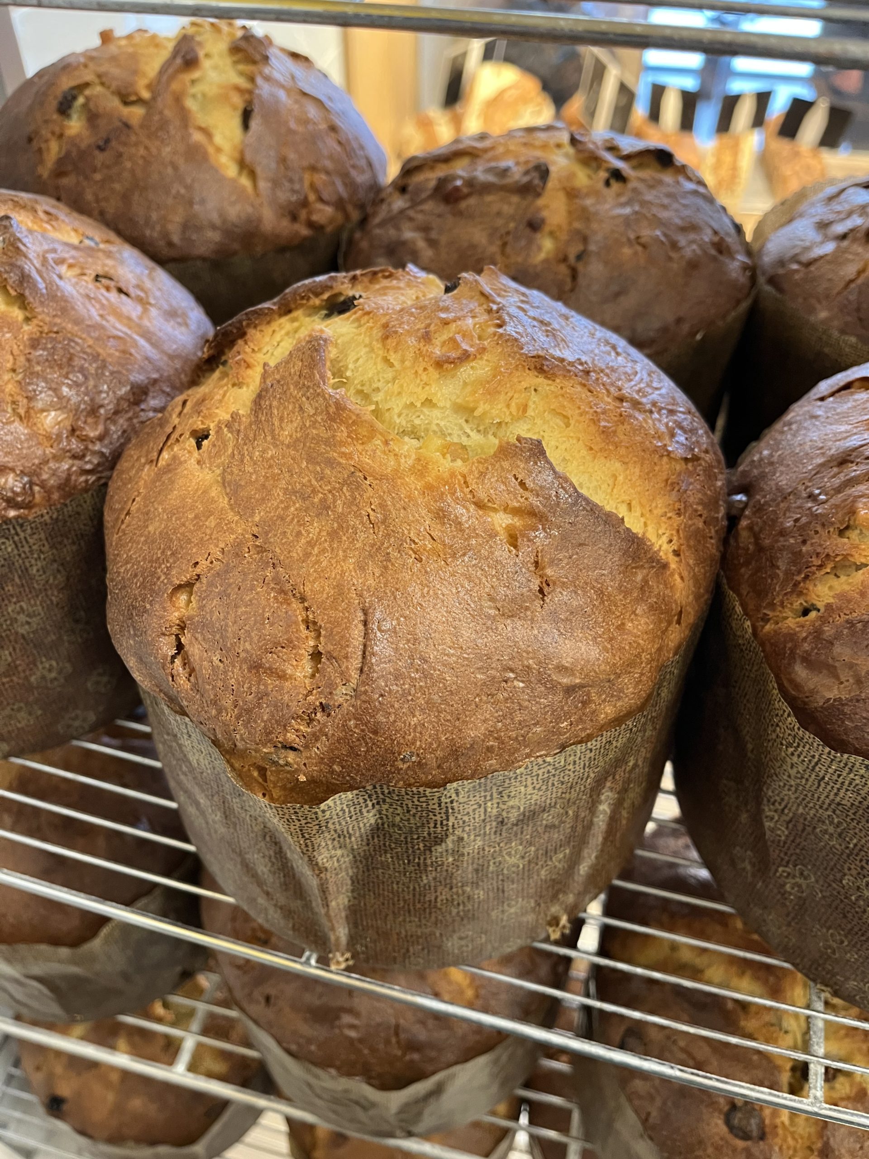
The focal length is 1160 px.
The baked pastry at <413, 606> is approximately 19.2 cm in width.
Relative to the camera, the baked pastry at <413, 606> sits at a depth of 30.5 cm.
